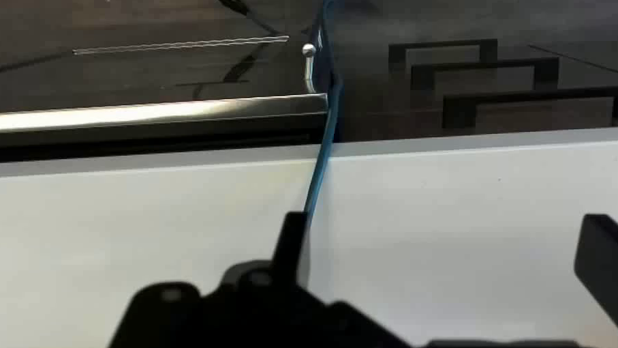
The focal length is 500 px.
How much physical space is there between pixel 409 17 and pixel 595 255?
1.242 metres

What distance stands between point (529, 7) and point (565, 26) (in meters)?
0.116

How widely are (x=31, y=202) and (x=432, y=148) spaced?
337mm

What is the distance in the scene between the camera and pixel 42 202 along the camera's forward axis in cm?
43.5

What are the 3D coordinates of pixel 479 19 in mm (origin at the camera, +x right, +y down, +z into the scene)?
(448, -406, 1287)

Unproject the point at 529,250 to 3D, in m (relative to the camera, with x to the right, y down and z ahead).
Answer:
(0.199, 0.069, 0.437)

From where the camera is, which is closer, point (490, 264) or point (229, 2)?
point (490, 264)

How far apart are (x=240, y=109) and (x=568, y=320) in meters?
0.369

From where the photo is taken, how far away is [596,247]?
0.142 meters

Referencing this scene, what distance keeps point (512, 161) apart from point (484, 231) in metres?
0.068

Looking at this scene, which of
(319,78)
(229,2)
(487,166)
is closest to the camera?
(487,166)

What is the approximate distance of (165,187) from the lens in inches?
16.84

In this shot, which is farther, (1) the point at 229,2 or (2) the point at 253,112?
(1) the point at 229,2

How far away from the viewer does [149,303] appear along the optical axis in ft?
0.352

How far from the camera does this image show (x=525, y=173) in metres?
0.411

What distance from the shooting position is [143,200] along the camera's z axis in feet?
1.418

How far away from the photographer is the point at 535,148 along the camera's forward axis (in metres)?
0.403

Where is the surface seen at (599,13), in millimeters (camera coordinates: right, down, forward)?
(764, -422, 1264)

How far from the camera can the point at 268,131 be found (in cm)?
45.4

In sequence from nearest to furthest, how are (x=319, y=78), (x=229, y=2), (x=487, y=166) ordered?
(x=487, y=166) → (x=319, y=78) → (x=229, y=2)

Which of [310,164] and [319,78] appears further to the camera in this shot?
[319,78]

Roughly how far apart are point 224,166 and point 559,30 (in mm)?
1197

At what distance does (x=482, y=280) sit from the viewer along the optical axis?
45.1cm
